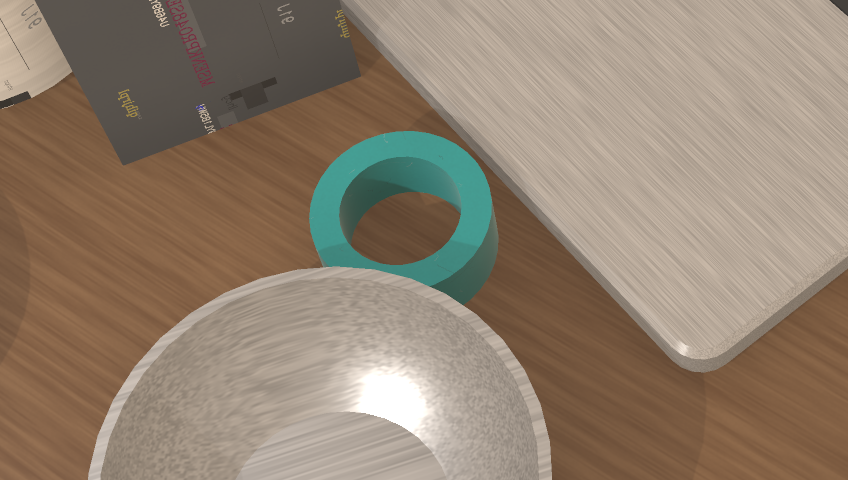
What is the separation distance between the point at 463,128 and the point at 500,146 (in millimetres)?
13

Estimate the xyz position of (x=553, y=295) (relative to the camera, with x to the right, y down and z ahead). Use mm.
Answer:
(34, 14, 487)

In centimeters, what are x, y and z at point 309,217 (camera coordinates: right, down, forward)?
(-3.0, -0.6, 48.5)

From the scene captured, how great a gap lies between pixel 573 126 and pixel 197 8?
10.4cm

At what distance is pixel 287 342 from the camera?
47.0 centimetres

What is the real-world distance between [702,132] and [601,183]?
3.0 centimetres

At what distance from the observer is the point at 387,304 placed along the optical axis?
46.1cm

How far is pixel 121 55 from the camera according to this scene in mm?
480

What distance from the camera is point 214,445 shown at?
469 millimetres

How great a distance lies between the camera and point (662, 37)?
1.658ft

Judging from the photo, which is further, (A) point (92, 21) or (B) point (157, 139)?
(B) point (157, 139)

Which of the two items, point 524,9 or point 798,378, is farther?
point 524,9

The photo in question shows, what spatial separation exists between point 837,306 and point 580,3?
11.0 cm

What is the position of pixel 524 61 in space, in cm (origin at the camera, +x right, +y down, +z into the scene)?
(2.7, -4.9, 50.7)

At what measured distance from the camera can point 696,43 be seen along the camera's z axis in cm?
50.3

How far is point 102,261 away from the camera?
50.9 cm

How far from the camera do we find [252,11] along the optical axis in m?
0.484

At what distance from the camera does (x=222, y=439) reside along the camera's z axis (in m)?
0.470

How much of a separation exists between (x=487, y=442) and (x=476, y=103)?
0.324ft

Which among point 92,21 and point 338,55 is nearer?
point 92,21

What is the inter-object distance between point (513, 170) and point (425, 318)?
0.183ft
